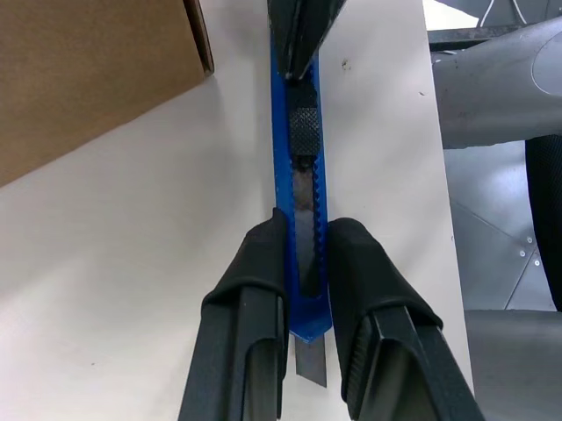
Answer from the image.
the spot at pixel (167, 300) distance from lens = 0.11 metres
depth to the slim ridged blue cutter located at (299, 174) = 0.10 metres
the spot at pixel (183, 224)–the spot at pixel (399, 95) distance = 0.09 metres
